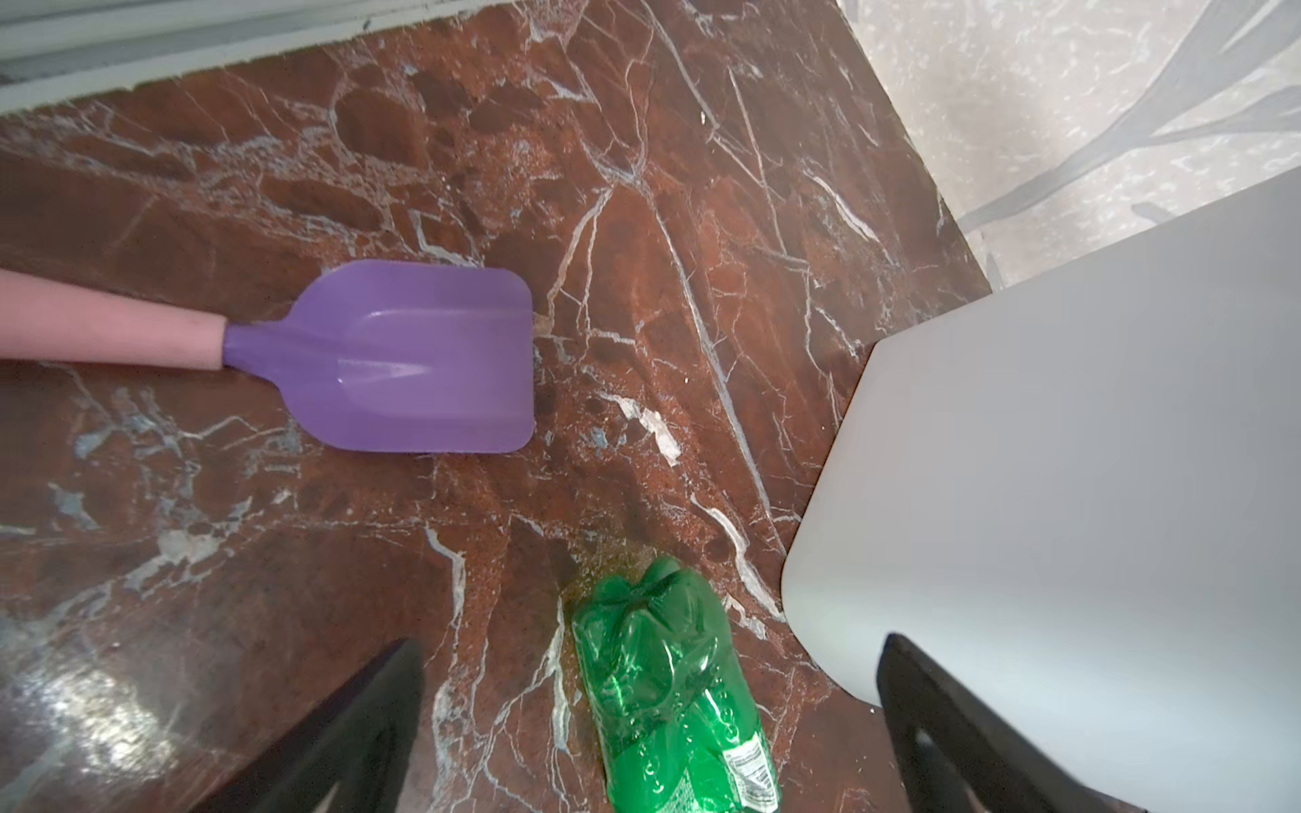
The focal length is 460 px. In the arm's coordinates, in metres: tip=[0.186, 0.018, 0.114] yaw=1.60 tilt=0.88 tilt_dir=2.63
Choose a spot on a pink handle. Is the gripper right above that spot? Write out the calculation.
Pink handle: at (146, 337)
Spot straight below the gripper: (498, 601)
Offset right in the picture ≈ -0.114 m
Offset up in the picture ≈ 0.078 m
Picture right, in the arm's axes = (cos(yaw), sin(yaw)) = (cos(1.60), sin(1.60)) = (-0.029, 1.000)
Picture up, in the arm's axes = (-sin(yaw), cos(yaw)) = (-1.000, -0.029)
Move = offset right · picture right + offset up · picture up = -0.114 · (-0.029, 1.000) + 0.078 · (-1.000, -0.029) = (-0.075, -0.116) m
Goal = tip + move = (0.186, 0.018) + (-0.075, -0.116) = (0.111, -0.098) m
Distance to move = √((-0.075)² + (-0.116)²) = 0.138 m
Lined up (within 0.02 m)? 0.138 ≥ 0.02, so no
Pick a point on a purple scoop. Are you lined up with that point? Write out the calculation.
Purple scoop: at (395, 357)
Spot straight below the gripper: (498, 601)
Offset right in the picture ≈ -0.048 m
Offset up in the picture ≈ 0.087 m
Picture right, in the arm's axes = (cos(yaw), sin(yaw)) = (cos(1.60), sin(1.60)) = (-0.029, 1.000)
Picture up, in the arm's axes = (-sin(yaw), cos(yaw)) = (-1.000, -0.029)
Move = offset right · picture right + offset up · picture up = -0.048 · (-0.029, 1.000) + 0.087 · (-1.000, -0.029) = (-0.086, -0.051) m
Goal = tip + move = (0.186, 0.018) + (-0.086, -0.051) = (0.100, -0.033) m
Distance to move = √((-0.086)² + (-0.051)²) = 0.100 m
Lined up (within 0.02 m)? 0.100 ≥ 0.02, so no
